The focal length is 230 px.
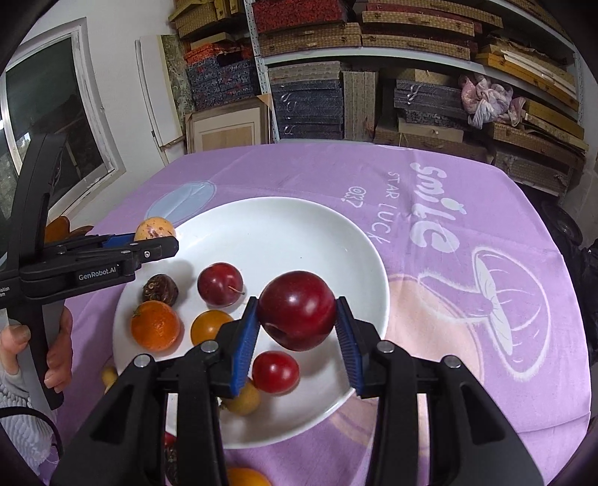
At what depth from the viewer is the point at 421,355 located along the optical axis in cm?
14.6

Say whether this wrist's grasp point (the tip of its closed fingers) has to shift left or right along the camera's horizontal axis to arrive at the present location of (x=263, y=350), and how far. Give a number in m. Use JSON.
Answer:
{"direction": "left", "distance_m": 0.027}

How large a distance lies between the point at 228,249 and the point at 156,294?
0.321 feet

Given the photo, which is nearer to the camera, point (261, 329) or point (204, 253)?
point (261, 329)

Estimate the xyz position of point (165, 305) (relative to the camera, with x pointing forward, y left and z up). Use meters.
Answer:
(0.171, 0.113, -0.051)

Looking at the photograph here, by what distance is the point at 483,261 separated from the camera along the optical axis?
0.655 ft

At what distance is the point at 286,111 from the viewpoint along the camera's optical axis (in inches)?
44.66

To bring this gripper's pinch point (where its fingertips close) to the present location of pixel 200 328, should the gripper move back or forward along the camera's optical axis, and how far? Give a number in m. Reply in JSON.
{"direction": "forward", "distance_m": 0.021}

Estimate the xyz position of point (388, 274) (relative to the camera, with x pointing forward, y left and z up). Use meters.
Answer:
(0.207, -0.088, -0.027)

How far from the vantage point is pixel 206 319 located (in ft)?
0.498

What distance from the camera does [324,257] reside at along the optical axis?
224 millimetres

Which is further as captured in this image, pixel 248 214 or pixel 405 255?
pixel 248 214

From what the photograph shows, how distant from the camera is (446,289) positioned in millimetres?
187

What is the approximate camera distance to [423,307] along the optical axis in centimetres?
17.6

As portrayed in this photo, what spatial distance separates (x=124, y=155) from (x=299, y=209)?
1.369 m

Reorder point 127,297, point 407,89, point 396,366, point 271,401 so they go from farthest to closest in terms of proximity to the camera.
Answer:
point 407,89 > point 127,297 > point 271,401 > point 396,366

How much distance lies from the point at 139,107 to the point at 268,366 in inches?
61.76

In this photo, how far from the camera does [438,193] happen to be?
11.97 inches

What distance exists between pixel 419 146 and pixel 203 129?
1262 mm

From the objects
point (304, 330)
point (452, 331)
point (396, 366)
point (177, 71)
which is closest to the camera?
point (396, 366)

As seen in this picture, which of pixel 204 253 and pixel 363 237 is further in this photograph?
pixel 204 253

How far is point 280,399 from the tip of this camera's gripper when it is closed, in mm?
70

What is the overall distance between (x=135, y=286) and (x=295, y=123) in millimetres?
1229

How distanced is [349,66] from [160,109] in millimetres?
1179

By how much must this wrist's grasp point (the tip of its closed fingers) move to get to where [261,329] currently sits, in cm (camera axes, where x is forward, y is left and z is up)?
(5.0, 3.0, -3.2)

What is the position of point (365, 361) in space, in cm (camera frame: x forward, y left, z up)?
(6.9, -2.4, -3.9)

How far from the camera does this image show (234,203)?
0.273 meters
